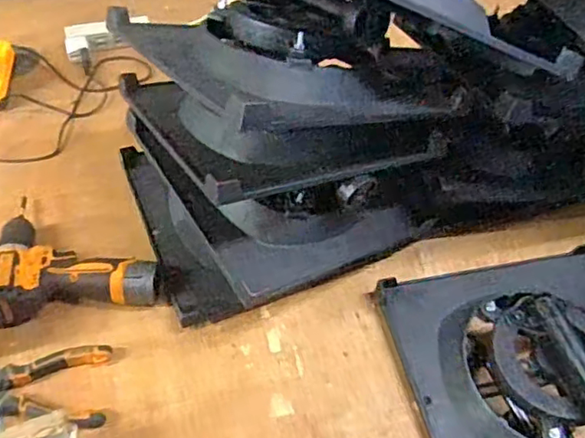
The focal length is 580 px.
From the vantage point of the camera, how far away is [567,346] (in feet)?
2.022

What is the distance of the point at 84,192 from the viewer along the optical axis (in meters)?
0.818

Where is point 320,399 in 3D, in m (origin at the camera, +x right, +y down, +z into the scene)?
(0.032, 0.204, 0.663)

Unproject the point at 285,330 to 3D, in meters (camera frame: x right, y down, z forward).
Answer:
(-0.009, 0.137, 0.715)

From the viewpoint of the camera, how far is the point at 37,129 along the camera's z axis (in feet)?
2.905

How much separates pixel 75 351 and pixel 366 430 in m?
0.339

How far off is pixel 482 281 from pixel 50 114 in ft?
2.258

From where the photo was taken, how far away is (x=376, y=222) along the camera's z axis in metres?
0.705

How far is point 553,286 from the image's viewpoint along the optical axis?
2.447 feet

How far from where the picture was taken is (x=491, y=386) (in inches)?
26.59

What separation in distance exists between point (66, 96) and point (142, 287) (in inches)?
16.67

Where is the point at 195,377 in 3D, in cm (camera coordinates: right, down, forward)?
(-11.2, 18.4, 67.2)

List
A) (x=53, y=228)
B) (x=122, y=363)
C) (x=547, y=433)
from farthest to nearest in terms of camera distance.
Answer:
(x=53, y=228)
(x=122, y=363)
(x=547, y=433)

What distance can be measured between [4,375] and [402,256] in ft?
1.666

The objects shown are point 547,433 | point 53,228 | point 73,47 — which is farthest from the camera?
point 73,47

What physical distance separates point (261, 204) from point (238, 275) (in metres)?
0.084

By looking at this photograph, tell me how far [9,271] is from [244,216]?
0.938 ft

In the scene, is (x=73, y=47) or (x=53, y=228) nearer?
(x=53, y=228)

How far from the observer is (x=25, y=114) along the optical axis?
35.49 inches

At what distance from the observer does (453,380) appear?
66.3 cm

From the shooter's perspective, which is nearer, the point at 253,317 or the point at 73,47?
the point at 253,317

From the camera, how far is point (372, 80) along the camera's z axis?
1.958 ft

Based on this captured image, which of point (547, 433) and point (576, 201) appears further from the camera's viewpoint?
point (576, 201)
